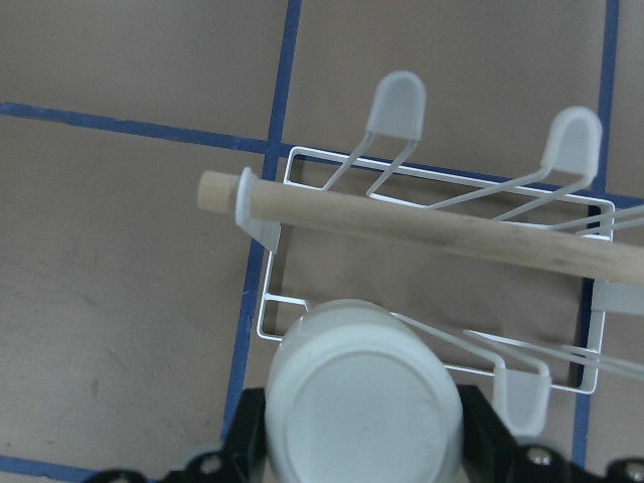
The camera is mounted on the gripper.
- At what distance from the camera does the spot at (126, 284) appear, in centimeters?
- 32.1 cm
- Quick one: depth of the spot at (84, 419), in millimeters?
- 312 mm
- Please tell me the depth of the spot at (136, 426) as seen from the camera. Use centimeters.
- 31.2 cm
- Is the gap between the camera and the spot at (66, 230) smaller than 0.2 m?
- No
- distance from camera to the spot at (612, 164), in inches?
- 13.3 in
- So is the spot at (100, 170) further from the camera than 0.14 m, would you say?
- Yes
